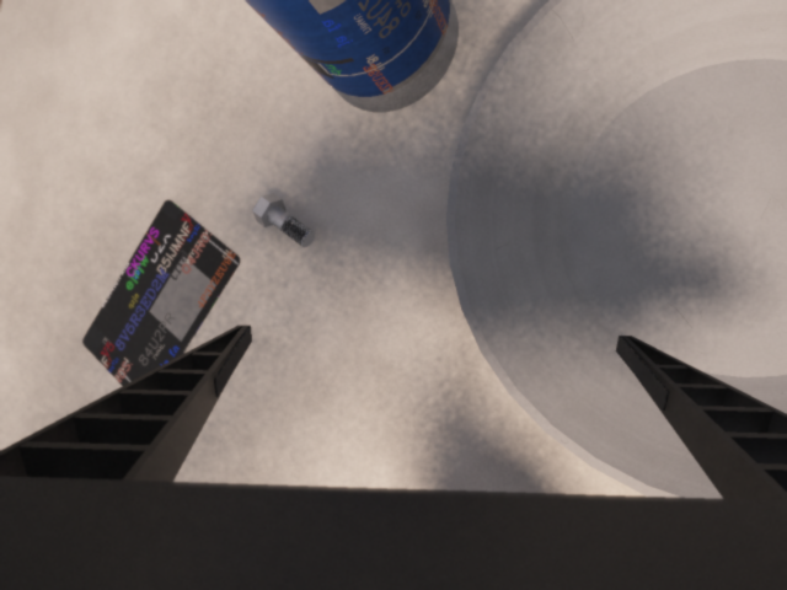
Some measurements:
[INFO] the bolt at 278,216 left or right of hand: Left.
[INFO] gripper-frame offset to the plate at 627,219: 6.7cm right, 2.6cm up, 4.0cm forward.
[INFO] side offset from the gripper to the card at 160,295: 12.4cm left.
